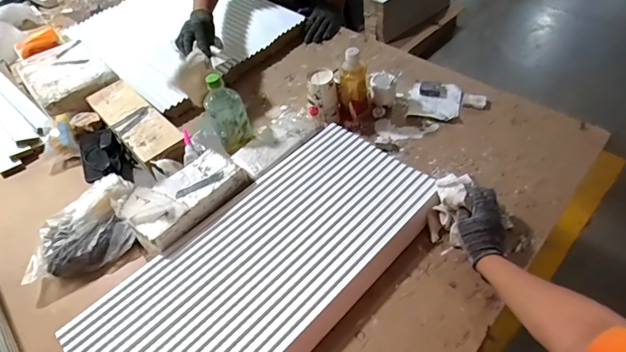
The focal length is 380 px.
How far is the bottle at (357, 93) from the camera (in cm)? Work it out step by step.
Edges: (348, 48), (359, 130)
True span ≈ 19.4 cm
Span in pixels = √((359 - 348)² + (130 - 48)²) = 83 px
Depth = focal length · true span / span in pixels = 380 · 19.4 / 83 = 88.8 cm
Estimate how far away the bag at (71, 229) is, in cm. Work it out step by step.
Edges: (21, 280), (131, 193)
True span ≈ 28.2 cm
Span in pixels = √((131 - 21)² + (280 - 193)²) = 140 px
Depth = focal length · true span / span in pixels = 380 · 28.2 / 140 = 76.5 cm
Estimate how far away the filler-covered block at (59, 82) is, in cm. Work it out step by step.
Edges: (35, 55), (90, 110)
True span ≈ 22.1 cm
Span in pixels = √((90 - 35)² + (110 - 55)²) = 78 px
Depth = focal length · true span / span in pixels = 380 · 22.1 / 78 = 107.7 cm
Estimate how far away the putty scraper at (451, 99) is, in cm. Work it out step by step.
Edges: (407, 98), (485, 107)
True span ≈ 18.9 cm
Span in pixels = √((485 - 407)² + (107 - 98)²) = 79 px
Depth = focal length · true span / span in pixels = 380 · 18.9 / 79 = 90.9 cm
